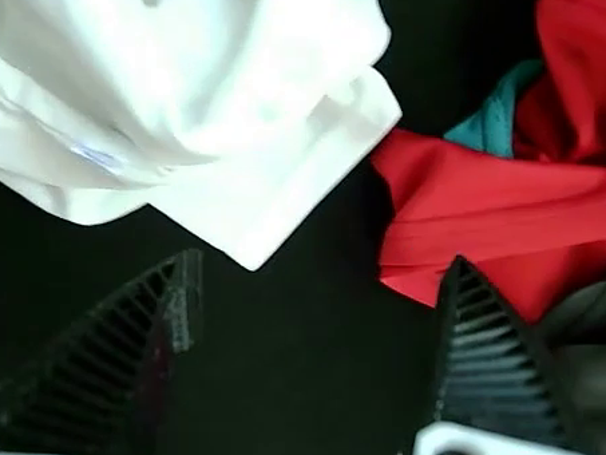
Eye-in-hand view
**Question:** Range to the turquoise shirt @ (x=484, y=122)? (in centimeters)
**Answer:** 24.2 centimeters

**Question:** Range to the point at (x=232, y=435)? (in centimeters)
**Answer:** 30.2 centimeters

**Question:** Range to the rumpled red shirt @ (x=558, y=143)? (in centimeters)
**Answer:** 23.6 centimeters

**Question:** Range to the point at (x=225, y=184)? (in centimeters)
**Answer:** 23.5 centimeters

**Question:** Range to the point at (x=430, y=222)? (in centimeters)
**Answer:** 23.0 centimeters

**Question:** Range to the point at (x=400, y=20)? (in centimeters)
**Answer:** 22.9 centimeters

